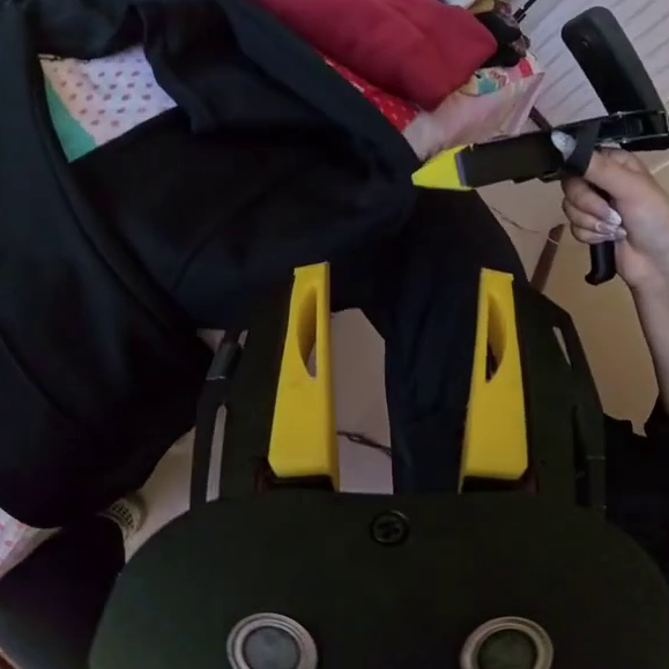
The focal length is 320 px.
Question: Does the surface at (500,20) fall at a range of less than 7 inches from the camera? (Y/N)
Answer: N

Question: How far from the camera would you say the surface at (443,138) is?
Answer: approx. 14.2 inches

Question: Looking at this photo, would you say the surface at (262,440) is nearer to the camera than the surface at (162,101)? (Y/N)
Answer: Y

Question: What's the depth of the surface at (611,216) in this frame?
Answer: approx. 5.6 inches

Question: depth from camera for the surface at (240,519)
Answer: approx. 2.2 inches

